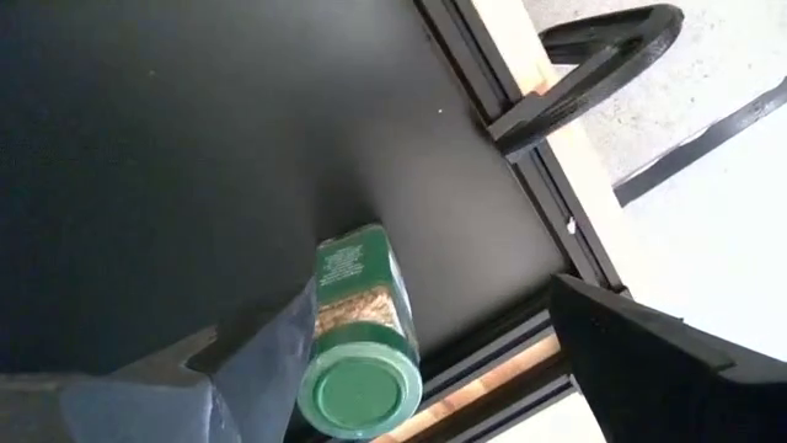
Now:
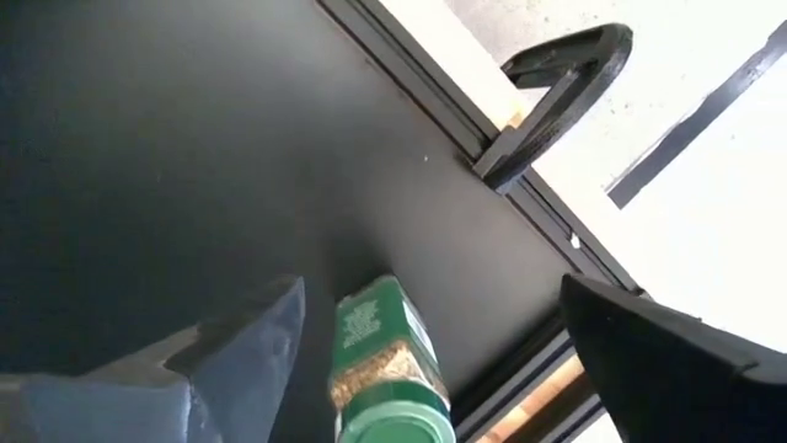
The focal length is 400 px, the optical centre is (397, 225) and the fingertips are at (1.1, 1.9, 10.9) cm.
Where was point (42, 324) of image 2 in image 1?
out of view
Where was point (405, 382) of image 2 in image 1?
[381, 326]
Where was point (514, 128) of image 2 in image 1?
[539, 95]
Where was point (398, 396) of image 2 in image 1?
[372, 338]
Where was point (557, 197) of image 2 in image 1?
[565, 178]
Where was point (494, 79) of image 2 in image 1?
[530, 41]
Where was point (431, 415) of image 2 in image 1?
[402, 362]
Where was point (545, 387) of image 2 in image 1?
[509, 365]
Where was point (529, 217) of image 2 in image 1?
[531, 192]
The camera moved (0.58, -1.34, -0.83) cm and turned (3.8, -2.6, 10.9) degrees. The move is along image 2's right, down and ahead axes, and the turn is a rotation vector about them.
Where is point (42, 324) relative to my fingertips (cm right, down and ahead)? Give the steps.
Match in image 1: out of view, so can't triangulate
Depth by eye ≈ 22.5 cm
Right of the camera ≈ -20.3 cm
Down from the camera ≈ 5.6 cm
Offset = (right, down, depth) - fingertips = (-20.3, 5.6, 22.5) - (1.1, 1.9, 10.9) = (-21.4, 3.7, 11.6) cm
Between the fingers? no
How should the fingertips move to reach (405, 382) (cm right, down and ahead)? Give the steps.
Match in image 1: (381, 326)
Lens distortion: small
With the camera's turn undone = (381, 326) rotated by (-3.8, 2.6, -10.9) degrees = (421, 354)
Parallax in y = 354 - 382 = -28 px
Pixels from centre = 354 - 225 = 129 px
Depth = (focal length · move down - pixels from centre · move ahead) / parallax = (400 · (-1.34) - 129 · (-0.83)) / (-28) = (-536 - (-107.07)) / (-28) = -428.93 / (-28) = 15.3 cm
Right of the camera = (x - centre x) · depth / focal length = (405 - 397) · 15.3 / 400 = 0.3 cm
Down from the camera = (y - centre y) · depth / focal length = (382 - 225) · 15.3 / 400 = 6.0 cm
Offset = (right, down, depth) - fingertips = (0.3, 6.0, 15.3) - (1.1, 1.9, 10.9) = (-0.8, 4.1, 4.4) cm
Between the fingers? no
